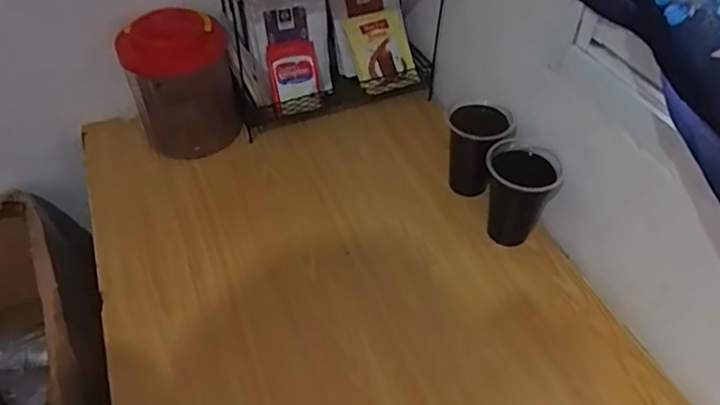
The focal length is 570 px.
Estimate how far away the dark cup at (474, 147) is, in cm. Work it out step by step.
Opposite edges: (478, 101), (478, 195)
Real size ≈ 12.2 cm
Size in pixels = 195 - 101 = 94 px
Depth = focal length · real size / size in pixels = 570 · 12.2 / 94 = 74.0 cm
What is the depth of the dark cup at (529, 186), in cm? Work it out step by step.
Opposite edges: (514, 138), (514, 246)
Real size ≈ 13.4 cm
Size in pixels = 246 - 138 = 108 px
Depth = focal length · real size / size in pixels = 570 · 13.4 / 108 = 70.7 cm
